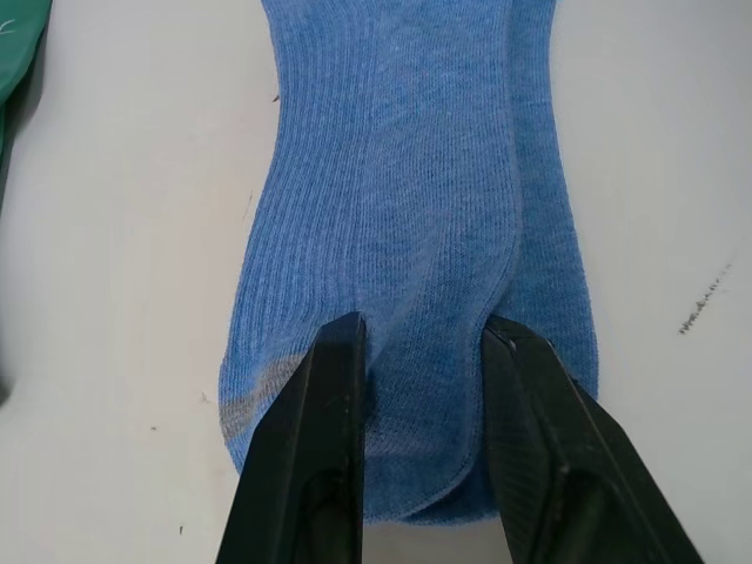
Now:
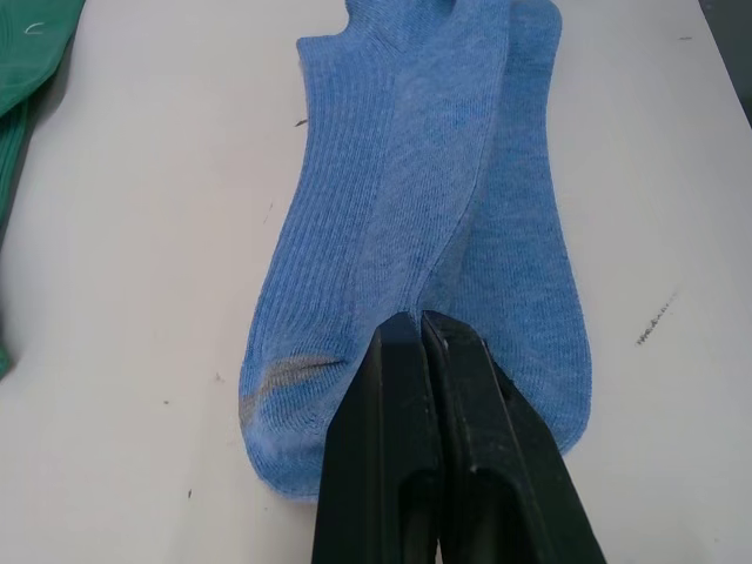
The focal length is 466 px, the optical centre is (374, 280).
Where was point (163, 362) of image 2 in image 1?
[149, 383]
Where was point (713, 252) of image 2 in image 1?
out of view
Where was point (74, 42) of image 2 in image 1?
[48, 37]
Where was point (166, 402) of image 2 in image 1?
[154, 427]
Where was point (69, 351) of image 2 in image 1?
[59, 376]
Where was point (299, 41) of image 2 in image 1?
[264, 4]
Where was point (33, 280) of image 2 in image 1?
[21, 300]
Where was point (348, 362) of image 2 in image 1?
hidden
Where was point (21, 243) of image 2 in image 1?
[9, 262]
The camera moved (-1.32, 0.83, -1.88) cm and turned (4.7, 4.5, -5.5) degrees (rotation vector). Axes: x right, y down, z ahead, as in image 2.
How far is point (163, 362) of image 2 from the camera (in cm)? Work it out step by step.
Same point in image 1: (149, 383)
Lens distortion: small
With the camera's turn undone = (149, 383) rotated by (-4.7, -4.5, 5.5) degrees = (85, 404)
Shift in x = 85 - 163 = -78 px
Pixels from centre = 85 - 374 = -289 px
Depth = (focal length × move right - pixels from centre × move ahead) / shift = (466 × (-1.32) - (-289) × (-1.88)) / (-78) = (-615.12 - 543.32) / (-78) = -1158.44 / (-78) = 14.9 cm
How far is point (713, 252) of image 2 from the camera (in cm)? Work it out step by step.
Same point in image 1: out of view, so can't triangulate
Depth ≈ 13.2 cm
